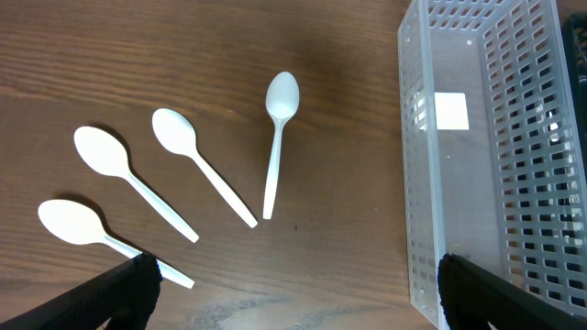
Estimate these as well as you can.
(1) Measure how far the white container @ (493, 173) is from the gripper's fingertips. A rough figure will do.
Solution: around 0.33 meters
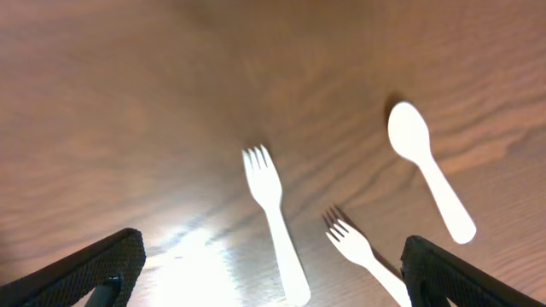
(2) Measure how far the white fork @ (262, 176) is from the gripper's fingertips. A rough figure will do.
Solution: around 0.15 meters
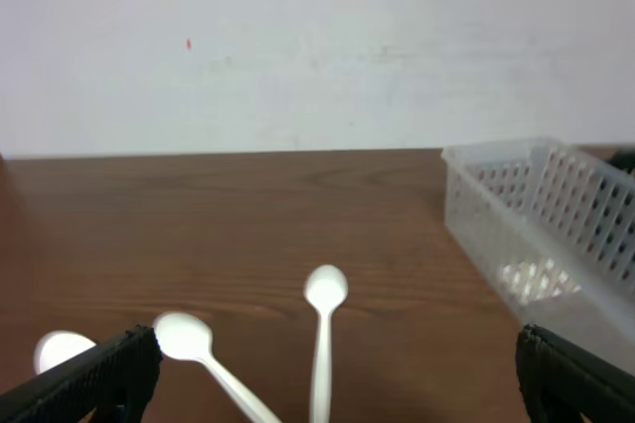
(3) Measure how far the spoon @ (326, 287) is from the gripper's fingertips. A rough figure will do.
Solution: around 0.25 meters
